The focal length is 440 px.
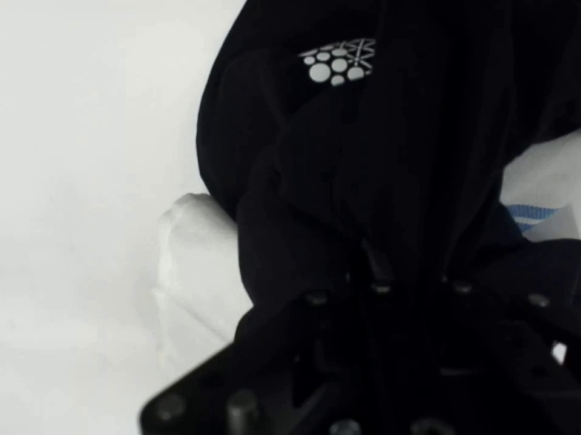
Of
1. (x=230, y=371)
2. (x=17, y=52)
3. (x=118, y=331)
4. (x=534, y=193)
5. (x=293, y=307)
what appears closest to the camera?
(x=230, y=371)

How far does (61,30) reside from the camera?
0.324m

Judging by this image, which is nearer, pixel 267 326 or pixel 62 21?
pixel 267 326

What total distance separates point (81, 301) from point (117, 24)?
0.755 ft

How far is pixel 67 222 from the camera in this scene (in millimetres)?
373

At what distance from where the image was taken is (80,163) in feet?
1.164

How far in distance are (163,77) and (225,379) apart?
11.06 inches

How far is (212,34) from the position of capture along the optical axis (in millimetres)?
311

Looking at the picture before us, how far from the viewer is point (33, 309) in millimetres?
403

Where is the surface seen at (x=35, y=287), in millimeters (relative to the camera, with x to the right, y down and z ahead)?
(-221, 61, 396)

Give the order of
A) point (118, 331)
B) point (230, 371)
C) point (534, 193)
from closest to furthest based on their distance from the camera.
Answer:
point (230, 371) < point (534, 193) < point (118, 331)

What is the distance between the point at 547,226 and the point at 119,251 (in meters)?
0.325

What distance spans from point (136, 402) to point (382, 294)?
0.371 metres

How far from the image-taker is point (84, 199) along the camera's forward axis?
1.194ft

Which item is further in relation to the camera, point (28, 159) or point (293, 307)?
point (28, 159)

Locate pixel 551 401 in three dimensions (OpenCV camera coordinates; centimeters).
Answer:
(4.6, 3.3, 7.6)

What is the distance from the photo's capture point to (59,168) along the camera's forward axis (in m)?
0.359

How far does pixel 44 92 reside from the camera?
13.42 inches

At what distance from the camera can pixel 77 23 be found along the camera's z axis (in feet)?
1.053

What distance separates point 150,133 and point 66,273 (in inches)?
5.84

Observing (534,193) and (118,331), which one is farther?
(118,331)

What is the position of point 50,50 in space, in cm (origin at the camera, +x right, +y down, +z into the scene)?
(-17.3, -12.1, 33.0)

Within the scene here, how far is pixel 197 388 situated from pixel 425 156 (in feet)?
0.335
